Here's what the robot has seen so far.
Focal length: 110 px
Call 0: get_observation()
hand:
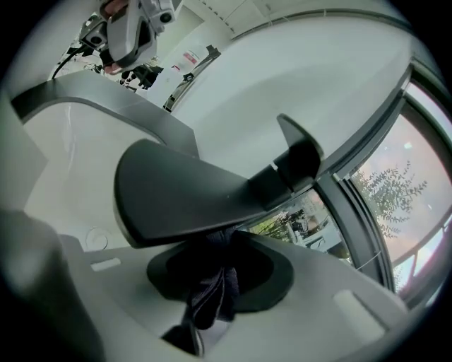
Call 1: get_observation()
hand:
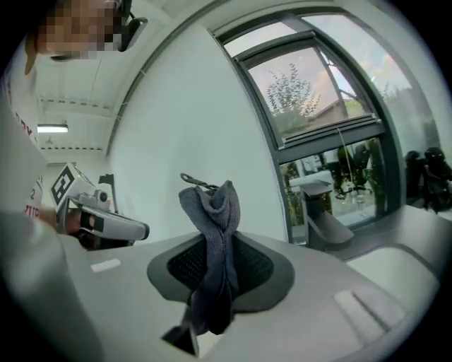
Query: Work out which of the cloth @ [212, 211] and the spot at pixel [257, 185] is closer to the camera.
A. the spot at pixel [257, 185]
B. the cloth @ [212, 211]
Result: B
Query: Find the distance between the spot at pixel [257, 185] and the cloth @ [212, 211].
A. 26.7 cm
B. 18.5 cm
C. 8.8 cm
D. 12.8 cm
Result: A
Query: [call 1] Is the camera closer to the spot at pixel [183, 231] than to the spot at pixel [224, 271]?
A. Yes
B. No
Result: B
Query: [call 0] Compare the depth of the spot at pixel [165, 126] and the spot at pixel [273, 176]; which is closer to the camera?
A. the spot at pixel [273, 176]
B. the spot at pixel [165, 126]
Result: A
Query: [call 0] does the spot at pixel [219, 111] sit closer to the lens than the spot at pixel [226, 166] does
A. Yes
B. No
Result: B
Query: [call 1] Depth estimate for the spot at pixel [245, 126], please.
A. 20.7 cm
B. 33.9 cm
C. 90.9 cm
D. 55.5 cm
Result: B
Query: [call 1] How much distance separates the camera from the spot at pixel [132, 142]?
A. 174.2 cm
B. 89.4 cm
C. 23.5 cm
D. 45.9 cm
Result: B
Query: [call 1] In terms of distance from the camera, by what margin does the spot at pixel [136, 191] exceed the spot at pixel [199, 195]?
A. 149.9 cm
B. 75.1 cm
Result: B
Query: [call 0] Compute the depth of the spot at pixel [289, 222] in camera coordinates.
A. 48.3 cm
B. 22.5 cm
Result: A
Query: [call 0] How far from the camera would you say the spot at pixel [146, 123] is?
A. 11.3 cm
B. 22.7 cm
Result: B
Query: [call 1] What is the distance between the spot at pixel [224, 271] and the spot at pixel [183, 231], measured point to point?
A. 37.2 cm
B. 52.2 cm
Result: B
